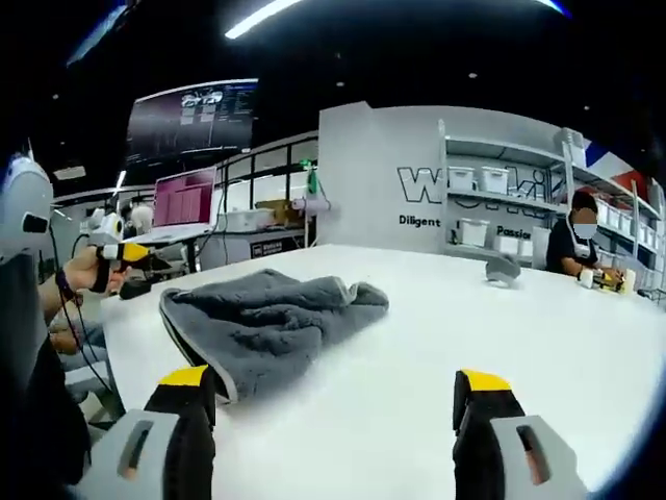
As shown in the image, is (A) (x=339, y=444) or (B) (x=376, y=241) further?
(B) (x=376, y=241)

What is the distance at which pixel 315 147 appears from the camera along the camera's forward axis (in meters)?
3.418

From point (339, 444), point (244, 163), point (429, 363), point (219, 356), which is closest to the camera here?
point (339, 444)

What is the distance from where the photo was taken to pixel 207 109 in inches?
22.55

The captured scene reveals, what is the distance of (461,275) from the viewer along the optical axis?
0.634 m

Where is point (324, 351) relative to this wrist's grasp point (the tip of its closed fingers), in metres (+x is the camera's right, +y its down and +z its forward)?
(-0.025, 0.050, 0.136)

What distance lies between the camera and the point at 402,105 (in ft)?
7.353

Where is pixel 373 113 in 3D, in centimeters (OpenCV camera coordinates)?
(51.5, -210.6, 242.0)

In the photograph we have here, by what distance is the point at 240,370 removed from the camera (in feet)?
0.526

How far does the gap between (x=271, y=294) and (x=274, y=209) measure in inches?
106.40

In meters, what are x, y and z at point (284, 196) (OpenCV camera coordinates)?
(-0.941, -1.332, 3.875)

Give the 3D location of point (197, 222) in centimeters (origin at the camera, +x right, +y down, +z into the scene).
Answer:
(-51.8, -17.1, 69.8)

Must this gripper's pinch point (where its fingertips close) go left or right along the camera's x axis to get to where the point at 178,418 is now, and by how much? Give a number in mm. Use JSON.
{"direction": "left", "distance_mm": 69}

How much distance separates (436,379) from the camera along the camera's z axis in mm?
201

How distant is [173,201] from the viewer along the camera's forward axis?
2.249ft

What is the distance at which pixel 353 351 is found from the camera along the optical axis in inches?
10.40

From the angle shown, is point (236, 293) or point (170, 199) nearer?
point (236, 293)

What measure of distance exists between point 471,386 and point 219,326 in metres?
0.296

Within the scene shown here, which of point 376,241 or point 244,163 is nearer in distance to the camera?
point 376,241

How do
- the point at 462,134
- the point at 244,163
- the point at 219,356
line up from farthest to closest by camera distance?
1. the point at 244,163
2. the point at 462,134
3. the point at 219,356

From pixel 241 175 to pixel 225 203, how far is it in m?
0.855

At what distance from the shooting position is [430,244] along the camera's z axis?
253.5 cm

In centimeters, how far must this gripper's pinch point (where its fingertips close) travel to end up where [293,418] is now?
9.3

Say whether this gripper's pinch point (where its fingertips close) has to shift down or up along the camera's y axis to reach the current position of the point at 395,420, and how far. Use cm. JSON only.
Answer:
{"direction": "down", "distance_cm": 7.8}

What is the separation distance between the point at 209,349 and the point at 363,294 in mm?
243

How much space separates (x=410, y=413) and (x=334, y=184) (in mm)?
2922

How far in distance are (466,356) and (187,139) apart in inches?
39.68
